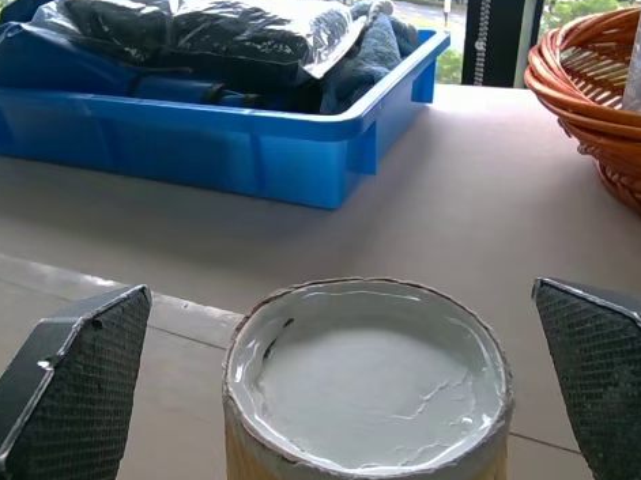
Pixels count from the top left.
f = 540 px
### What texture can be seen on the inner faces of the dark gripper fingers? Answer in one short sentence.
They have a fine, grid-like texture.

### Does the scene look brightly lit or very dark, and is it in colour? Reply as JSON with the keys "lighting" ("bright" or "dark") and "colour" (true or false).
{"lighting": "bright", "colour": true}

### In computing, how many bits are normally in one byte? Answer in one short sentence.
One byte normally has eight bits.

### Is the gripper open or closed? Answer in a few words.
It is open.

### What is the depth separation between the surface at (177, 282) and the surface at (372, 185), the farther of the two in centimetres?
7.5 centimeters

